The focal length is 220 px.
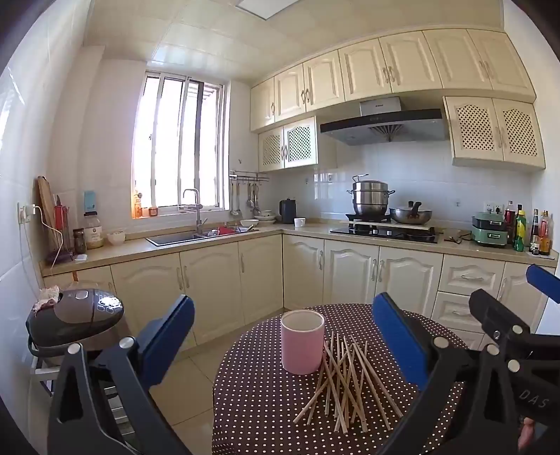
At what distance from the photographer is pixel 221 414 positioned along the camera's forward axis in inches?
9.83

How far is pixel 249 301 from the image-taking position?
5.093ft

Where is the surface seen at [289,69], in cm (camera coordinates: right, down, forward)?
(8.8, -153.7, 169.9)

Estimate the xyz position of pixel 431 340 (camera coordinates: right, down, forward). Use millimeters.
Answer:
(63, 46, 65)

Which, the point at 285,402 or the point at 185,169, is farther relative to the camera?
the point at 185,169

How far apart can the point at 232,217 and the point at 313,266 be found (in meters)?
0.95

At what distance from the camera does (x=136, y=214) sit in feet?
4.69

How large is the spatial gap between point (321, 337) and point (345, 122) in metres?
1.43

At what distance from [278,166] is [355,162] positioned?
0.75 m

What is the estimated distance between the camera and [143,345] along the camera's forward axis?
6.7 cm

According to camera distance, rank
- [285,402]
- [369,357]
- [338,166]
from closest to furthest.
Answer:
[285,402] < [369,357] < [338,166]

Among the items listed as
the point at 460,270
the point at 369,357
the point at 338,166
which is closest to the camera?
the point at 369,357

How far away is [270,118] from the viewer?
6.421 feet

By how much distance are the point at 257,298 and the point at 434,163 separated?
1.76 metres

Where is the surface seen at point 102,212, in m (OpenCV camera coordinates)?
(-1.280, -0.118, 1.168)

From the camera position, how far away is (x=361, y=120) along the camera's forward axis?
126.5 cm

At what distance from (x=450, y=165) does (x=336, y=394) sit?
1.72m

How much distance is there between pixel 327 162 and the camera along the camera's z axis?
1.86 metres

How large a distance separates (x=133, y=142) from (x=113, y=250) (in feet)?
2.89

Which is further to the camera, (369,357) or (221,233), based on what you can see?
(221,233)

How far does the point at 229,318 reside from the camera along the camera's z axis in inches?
56.29

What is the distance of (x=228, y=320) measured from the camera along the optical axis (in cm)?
141.6
